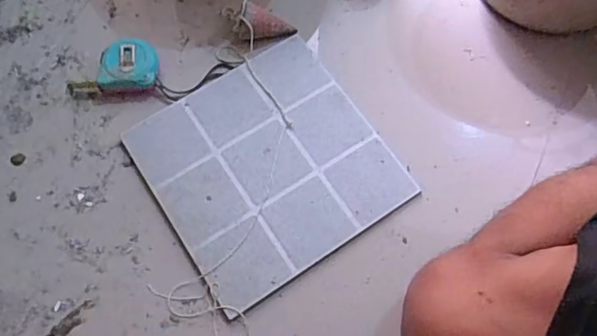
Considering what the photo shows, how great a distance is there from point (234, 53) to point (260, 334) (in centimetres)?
33.9

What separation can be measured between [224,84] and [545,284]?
40.8 centimetres

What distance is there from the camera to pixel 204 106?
622mm

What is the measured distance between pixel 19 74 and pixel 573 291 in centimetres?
64.1

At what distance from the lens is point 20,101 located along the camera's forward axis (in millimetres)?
640

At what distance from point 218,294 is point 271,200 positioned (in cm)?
11.5

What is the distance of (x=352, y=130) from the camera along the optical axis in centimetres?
61.1

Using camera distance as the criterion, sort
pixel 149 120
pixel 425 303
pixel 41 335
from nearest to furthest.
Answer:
pixel 425 303
pixel 41 335
pixel 149 120

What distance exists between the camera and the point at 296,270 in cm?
55.5

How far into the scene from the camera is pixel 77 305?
1.826ft

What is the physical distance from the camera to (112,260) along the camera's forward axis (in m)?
0.57

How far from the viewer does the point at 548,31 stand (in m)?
0.65

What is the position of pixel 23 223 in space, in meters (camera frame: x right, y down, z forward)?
(-0.307, 0.062, 0.587)

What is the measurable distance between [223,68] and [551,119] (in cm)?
40.0

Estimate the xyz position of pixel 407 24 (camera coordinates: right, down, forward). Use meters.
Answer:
(0.141, -0.186, 0.681)

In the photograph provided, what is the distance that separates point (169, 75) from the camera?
66.3 cm

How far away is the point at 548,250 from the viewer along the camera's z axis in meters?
0.44

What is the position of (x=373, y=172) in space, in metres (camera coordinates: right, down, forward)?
(0.085, 0.005, 0.594)

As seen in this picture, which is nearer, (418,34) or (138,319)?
(138,319)

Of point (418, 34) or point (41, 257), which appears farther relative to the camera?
point (418, 34)

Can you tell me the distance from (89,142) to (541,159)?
526mm

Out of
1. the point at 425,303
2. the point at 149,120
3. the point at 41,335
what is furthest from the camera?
the point at 149,120

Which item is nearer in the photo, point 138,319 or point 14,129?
point 138,319
